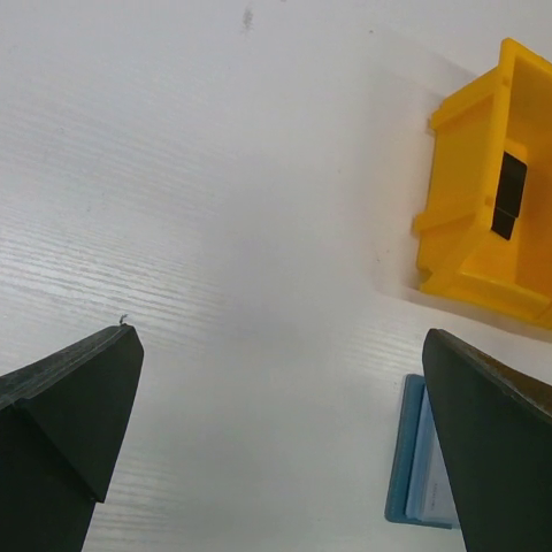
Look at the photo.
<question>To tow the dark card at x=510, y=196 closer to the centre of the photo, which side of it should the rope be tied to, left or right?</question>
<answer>Left.</answer>
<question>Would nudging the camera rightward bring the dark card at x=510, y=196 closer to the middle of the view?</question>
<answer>Yes.</answer>
